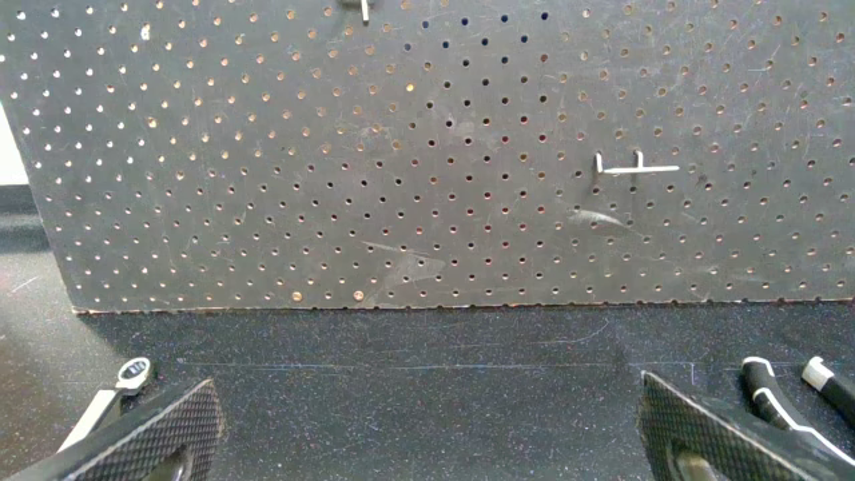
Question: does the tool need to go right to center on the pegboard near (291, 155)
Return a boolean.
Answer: false

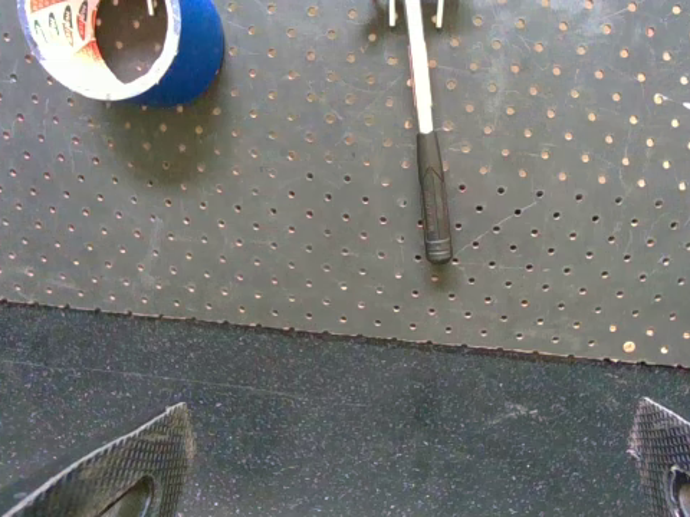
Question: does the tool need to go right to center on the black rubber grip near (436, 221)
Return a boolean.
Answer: true

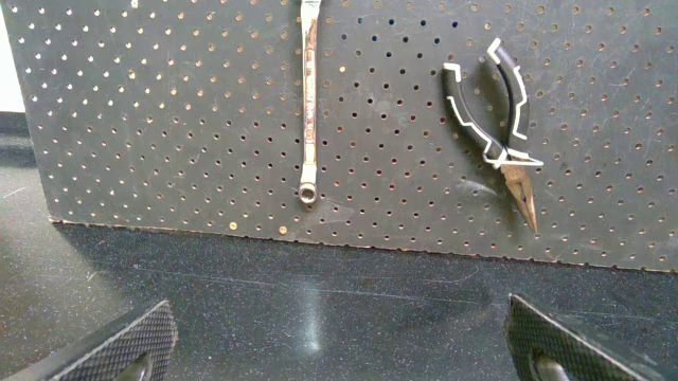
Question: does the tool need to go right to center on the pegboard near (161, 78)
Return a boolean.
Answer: false

